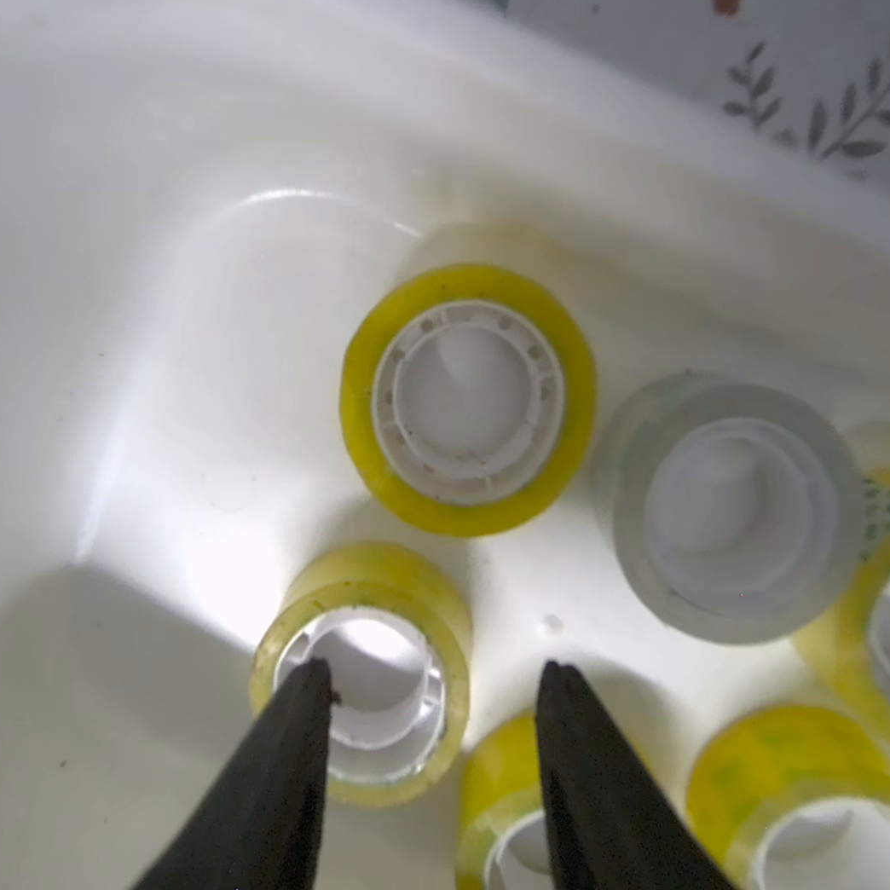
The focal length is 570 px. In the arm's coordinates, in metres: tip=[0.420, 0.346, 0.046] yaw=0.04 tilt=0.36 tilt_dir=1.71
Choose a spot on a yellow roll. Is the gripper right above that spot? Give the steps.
Yellow roll: at (363, 664)
Going straight down, the gripper lands at: (451, 635)
Gap right in the picture ≈ -0.021 m
Gap up in the picture ≈ -0.016 m
Picture right, in the arm's axes = (cos(yaw), sin(yaw)) = (cos(0.04), sin(0.04)) = (0.999, 0.040)
Picture up, in the arm's axes = (-sin(yaw), cos(yaw)) = (-0.040, 0.999)
Move = gap right × picture right + gap up × picture up = -0.021 × (0.999, 0.040) + (-0.016) × (-0.040, 0.999) = (-0.020, -0.017) m
Goal = tip + move = (0.420, 0.346) + (-0.020, -0.017) = (0.400, 0.329) m
Distance to move = √((-0.020)² + (-0.017)²) = 0.026 m
Lined up (within 0.02 m)? 0.026 ≥ 0.02, so no
